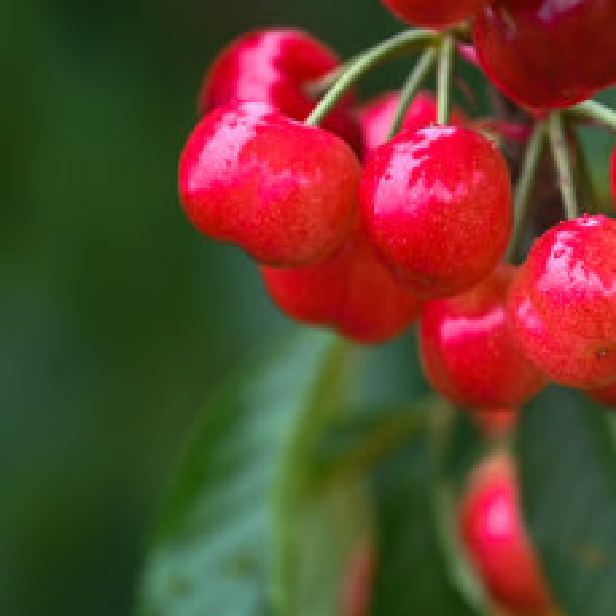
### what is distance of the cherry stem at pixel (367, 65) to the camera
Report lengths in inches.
12.1 inches.

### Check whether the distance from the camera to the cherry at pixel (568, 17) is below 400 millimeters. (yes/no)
Yes.

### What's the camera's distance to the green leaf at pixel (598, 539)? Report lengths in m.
0.350 meters.

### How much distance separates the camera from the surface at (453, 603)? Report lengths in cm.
37.2 centimeters.

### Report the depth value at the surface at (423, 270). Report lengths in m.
0.289 meters.

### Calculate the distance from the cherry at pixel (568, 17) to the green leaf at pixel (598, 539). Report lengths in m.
0.097 meters.

